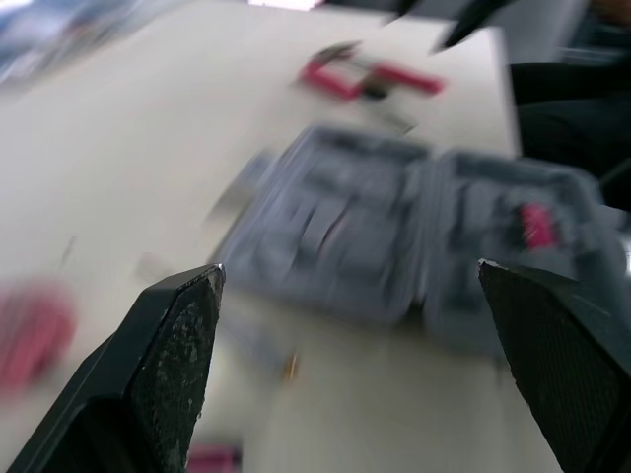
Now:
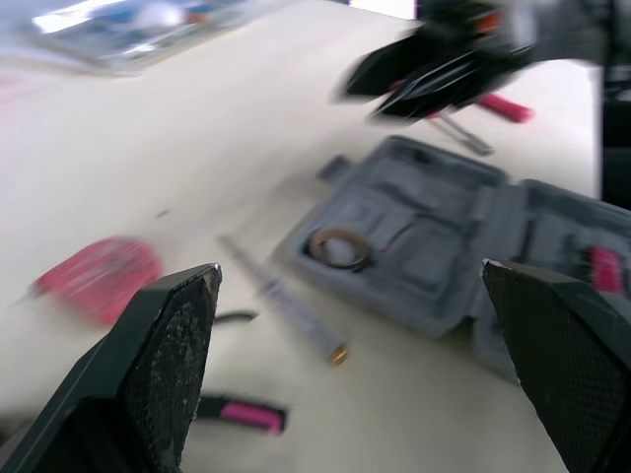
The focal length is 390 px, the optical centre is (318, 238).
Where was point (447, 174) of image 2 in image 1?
[373, 156]
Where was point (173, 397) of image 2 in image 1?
on the gripper
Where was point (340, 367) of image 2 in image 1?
[293, 380]
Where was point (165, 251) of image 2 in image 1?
[77, 290]
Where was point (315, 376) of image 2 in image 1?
[270, 396]
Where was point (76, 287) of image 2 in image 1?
out of view
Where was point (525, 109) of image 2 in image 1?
[438, 82]
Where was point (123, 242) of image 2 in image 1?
[22, 290]
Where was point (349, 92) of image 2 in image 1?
moved
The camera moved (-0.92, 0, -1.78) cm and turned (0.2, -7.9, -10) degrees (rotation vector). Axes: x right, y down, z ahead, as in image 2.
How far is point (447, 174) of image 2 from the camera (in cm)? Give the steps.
Match in image 1: (373, 156)
Lens distortion: small
Corrected for the turn = (373, 156) rotated by (-0.2, 7.9, 10) degrees = (443, 171)
Shift in x = 443 − 447 = -4 px, too small to triangulate
Depth by eye ≈ 34.6 cm
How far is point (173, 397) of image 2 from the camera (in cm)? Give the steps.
Match in image 1: it moves with the camera, so can't triangulate
Depth by eye ≈ 7.0 cm
